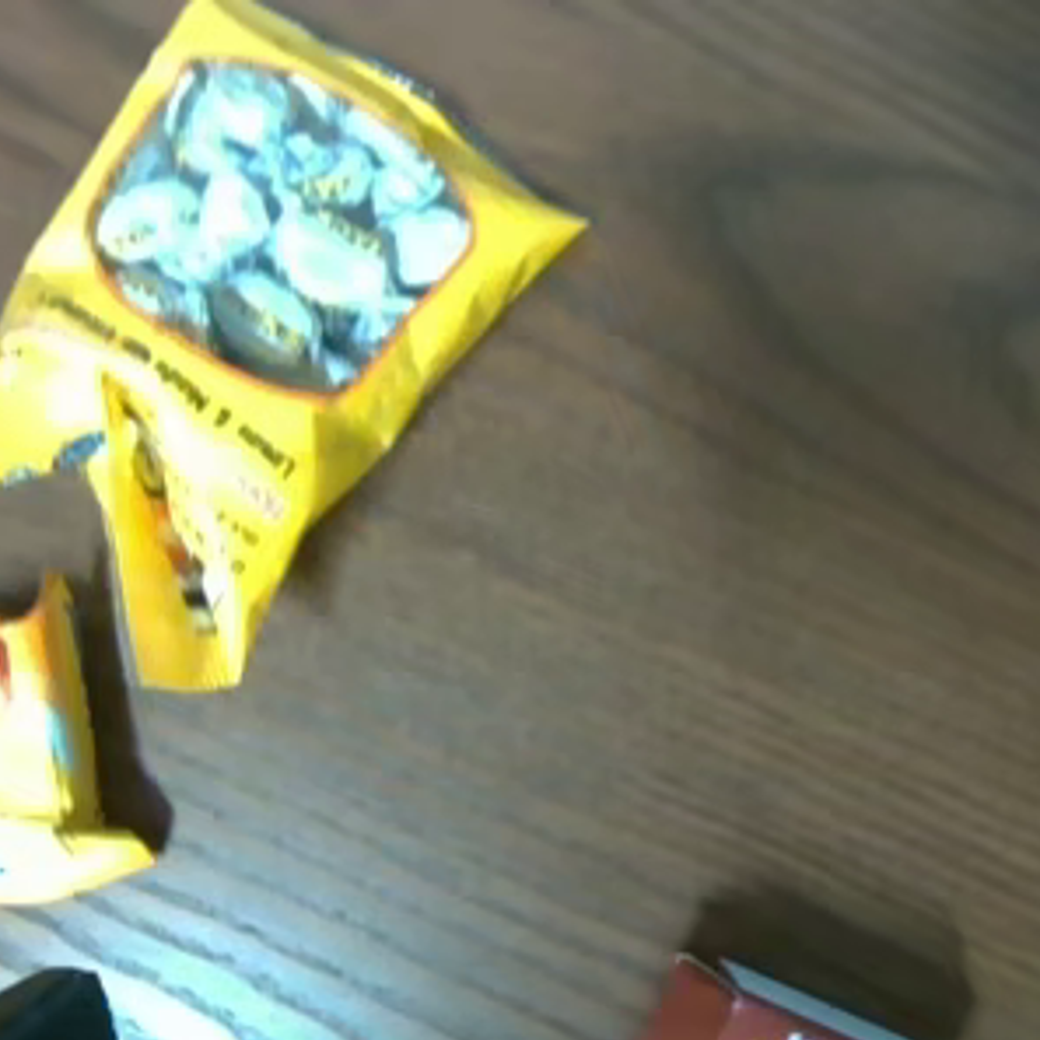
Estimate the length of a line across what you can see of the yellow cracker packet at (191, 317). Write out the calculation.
True size ≈ 9.0 cm
Edge pixels: (58, 216), (376, 458)
Apparent size = sqrt((376 - 58)^2 + (458 - 216)^2) = 400 px
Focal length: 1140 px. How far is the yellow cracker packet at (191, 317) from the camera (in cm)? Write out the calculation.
Distance from the camera = focal length * true size / apparent size = 1140 * 9.0 / 400 = 25.6 cm
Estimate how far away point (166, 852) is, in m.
0.28
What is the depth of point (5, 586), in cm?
28.3
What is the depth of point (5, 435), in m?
0.25
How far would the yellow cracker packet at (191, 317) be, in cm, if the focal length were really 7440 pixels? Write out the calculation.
Distance from the camera = focal length * true size / apparent size = 7440 * 9.0 / 400 = 167.4 cm
